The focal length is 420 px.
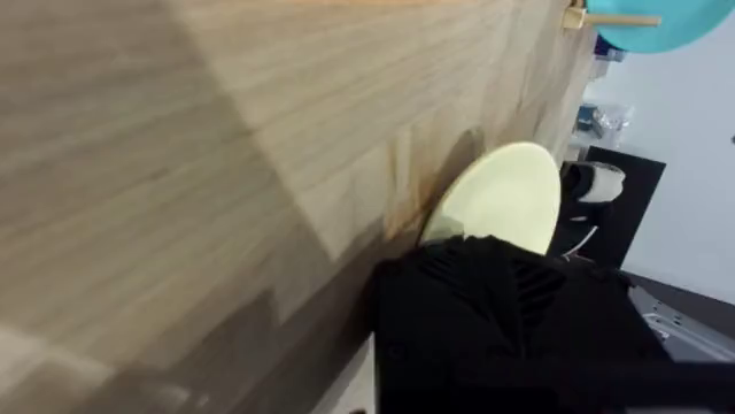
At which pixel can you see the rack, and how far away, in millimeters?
[608, 17], 356 millimeters

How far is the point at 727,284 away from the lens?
186.5 centimetres

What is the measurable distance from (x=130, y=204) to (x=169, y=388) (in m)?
0.039

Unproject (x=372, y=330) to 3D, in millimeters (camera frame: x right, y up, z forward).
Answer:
(4, -51, 178)

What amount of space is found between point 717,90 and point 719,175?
0.360m

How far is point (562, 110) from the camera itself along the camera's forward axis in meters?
0.609

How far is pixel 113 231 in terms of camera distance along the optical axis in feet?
0.200

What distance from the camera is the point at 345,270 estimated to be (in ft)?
0.435

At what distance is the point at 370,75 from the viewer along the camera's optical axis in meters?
0.110

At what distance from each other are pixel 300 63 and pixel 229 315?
0.179 ft

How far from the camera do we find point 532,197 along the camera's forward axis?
0.210 m

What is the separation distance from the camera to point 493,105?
23.7 cm

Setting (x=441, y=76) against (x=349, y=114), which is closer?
(x=349, y=114)

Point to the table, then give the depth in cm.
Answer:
(207, 137), 7.0 cm

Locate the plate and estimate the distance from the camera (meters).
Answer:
[500, 197], 0.201 meters

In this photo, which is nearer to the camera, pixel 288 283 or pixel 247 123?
pixel 247 123

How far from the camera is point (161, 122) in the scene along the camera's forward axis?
0.062 m

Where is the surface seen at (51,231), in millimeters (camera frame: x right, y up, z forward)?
(-40, -3, 54)

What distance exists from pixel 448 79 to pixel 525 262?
78 millimetres

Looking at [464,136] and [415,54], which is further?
[464,136]
